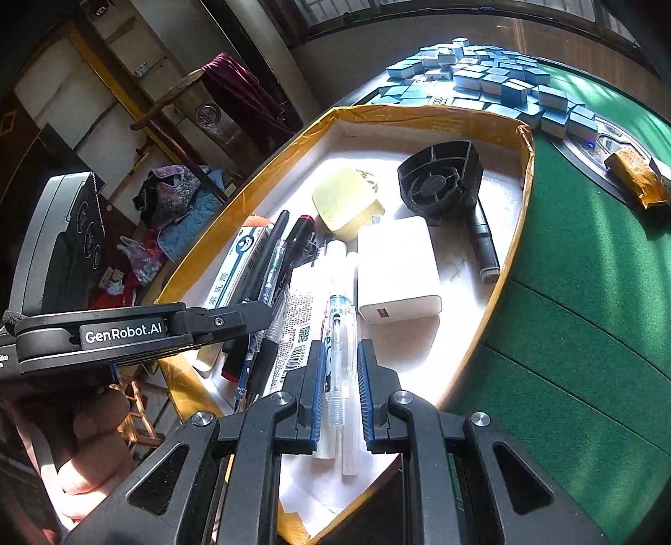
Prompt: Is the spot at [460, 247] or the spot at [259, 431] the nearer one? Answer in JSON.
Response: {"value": "spot at [259, 431]"}

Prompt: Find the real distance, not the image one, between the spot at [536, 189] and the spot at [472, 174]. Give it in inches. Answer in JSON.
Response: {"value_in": 3.6}

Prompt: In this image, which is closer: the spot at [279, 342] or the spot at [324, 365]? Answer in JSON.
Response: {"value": "spot at [324, 365]"}

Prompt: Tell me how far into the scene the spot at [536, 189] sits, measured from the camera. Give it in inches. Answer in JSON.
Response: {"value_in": 6.5}

